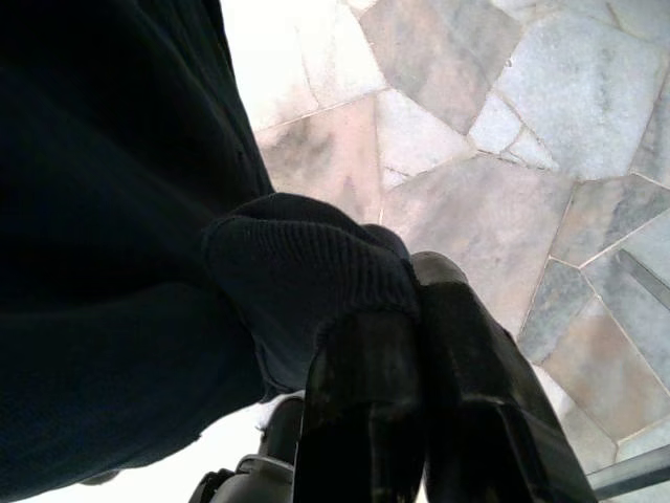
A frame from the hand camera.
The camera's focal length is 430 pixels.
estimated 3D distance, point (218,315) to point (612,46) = 39in
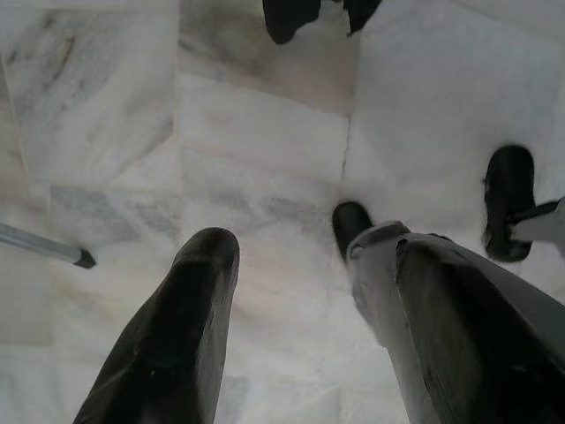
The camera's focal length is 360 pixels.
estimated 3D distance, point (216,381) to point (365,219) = 21in
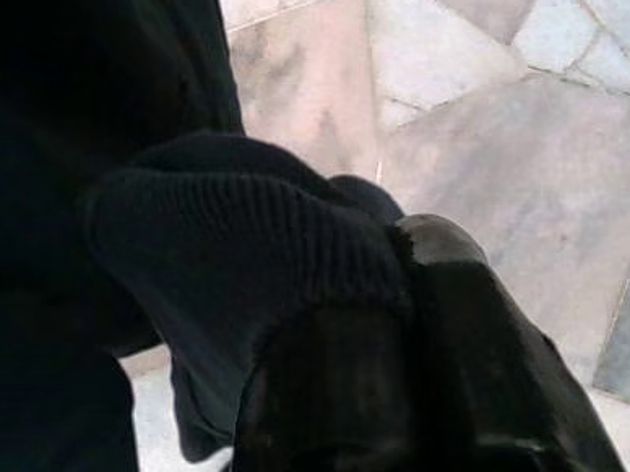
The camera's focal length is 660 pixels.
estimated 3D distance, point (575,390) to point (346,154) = 27in
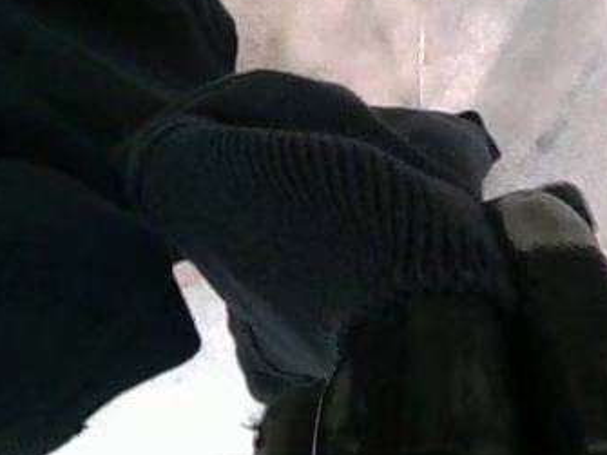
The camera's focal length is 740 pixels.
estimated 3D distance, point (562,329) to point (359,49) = 26in
